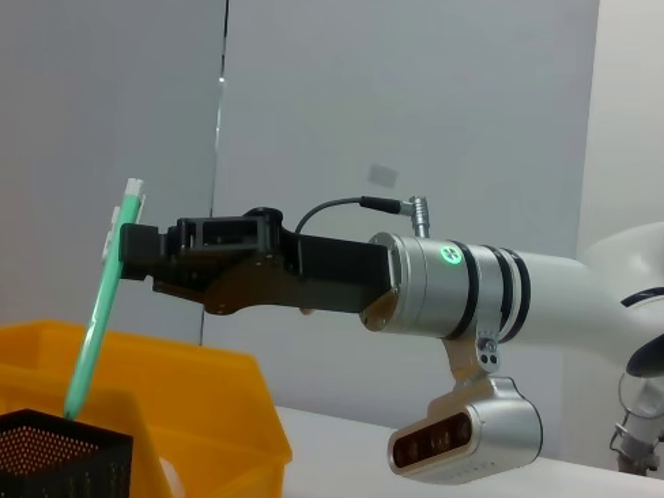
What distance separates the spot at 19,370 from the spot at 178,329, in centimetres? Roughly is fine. Approximately 46 centimetres.
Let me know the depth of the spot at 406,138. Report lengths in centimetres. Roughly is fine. The depth is 91 centimetres.
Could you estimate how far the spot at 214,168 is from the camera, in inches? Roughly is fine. 38 inches.
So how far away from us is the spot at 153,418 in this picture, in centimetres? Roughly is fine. It's 59 centimetres away.
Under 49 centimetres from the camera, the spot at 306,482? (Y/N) N.
